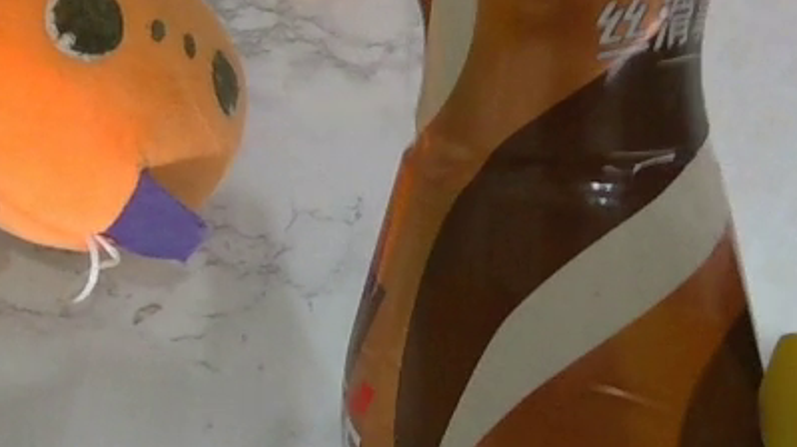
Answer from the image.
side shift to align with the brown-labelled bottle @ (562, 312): Right 0.9 in
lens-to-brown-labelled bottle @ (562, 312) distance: 3.4 in
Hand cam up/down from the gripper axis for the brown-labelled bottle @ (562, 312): Up
